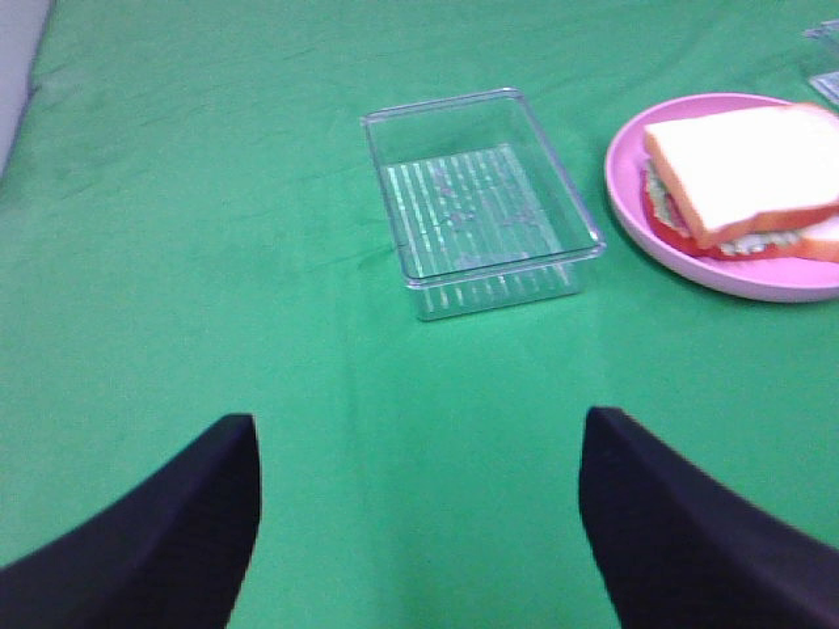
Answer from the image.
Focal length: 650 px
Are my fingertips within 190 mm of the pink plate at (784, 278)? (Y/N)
N
